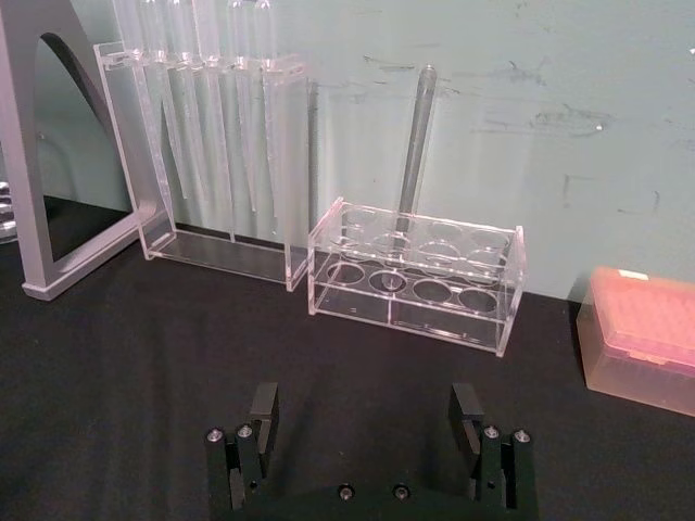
Question: Which one's further back, point x=668, y=343 or point x=245, y=452?
Answer: point x=668, y=343

Question: Give the depth of point x=678, y=303 relative to the camera. Answer in mm.
Answer: 296

Question: How far is point x=308, y=75 from me, looking through this camera? Answer in mm.
Answer: 349

Question: How far off is point x=678, y=303 from point x=308, y=75? Answer in mm.
Answer: 324

Question: Distance of point x=597, y=214 from the lens? Answer in mm.
Answer: 335

Question: Guess how far point x=563, y=176 is from the lens. Answer in mm.
Answer: 328

Question: what depth is point x=402, y=52 at
Answer in mm.
Answer: 318

